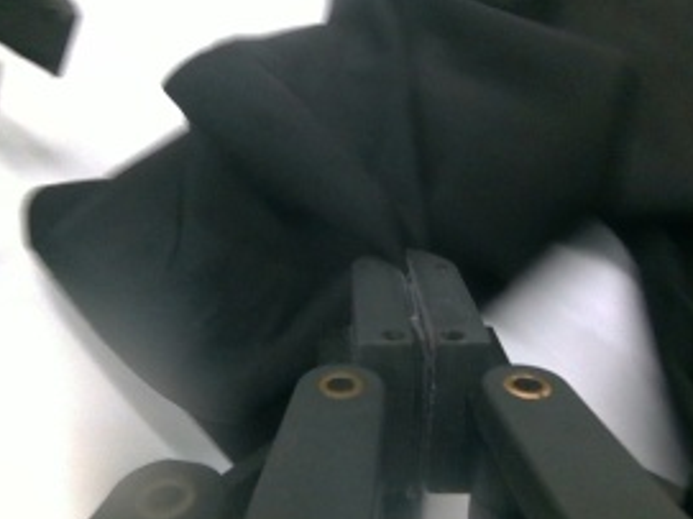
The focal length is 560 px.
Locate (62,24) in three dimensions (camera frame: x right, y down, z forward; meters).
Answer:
(-0.078, -0.065, 0.152)

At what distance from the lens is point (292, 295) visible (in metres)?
0.122

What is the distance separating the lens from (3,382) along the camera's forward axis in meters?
0.154

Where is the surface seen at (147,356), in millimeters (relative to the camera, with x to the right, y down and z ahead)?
(-43, 21, 121)

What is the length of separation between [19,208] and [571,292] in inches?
7.03

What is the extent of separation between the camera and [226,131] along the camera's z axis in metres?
0.141

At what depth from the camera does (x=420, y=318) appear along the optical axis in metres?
0.084

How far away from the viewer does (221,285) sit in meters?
0.123

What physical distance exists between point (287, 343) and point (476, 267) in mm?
47

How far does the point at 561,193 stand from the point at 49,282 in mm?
150

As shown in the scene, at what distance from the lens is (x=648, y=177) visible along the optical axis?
0.442 ft

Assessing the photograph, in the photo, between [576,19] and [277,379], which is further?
[576,19]

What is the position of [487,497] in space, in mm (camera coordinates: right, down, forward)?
(18, 30, 69)

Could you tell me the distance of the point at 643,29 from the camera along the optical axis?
18.9cm

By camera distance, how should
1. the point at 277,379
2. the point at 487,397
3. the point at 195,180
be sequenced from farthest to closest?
1. the point at 195,180
2. the point at 277,379
3. the point at 487,397

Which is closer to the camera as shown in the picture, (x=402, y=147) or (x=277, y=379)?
(x=277, y=379)

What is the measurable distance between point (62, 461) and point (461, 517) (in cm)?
10.1

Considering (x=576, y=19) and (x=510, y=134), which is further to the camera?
(x=576, y=19)

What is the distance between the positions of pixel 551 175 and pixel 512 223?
0.016 meters

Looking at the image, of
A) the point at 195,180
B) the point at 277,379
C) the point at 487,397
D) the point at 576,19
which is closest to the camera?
the point at 487,397

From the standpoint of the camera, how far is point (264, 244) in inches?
5.06

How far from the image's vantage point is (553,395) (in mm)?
65
